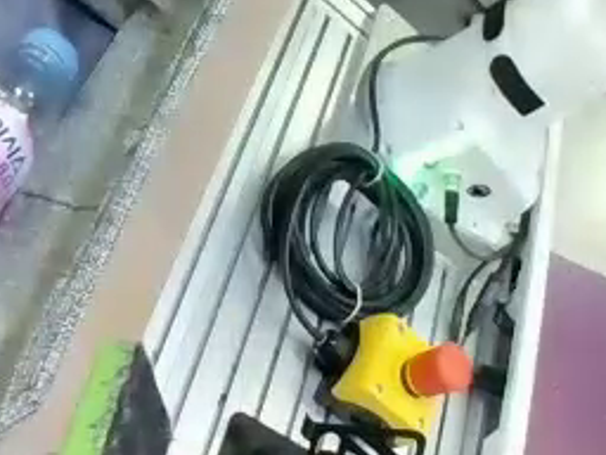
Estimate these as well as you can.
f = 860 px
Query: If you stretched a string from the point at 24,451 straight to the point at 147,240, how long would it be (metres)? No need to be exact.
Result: 0.14 m or so.
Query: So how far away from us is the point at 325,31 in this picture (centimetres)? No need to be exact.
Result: 65 cm or so.
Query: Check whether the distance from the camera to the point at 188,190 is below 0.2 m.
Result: No.
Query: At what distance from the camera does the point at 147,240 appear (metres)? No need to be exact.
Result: Looks like 0.46 m.
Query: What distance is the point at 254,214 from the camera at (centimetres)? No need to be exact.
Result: Maybe 55 cm.
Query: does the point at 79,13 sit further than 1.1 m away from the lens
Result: No.
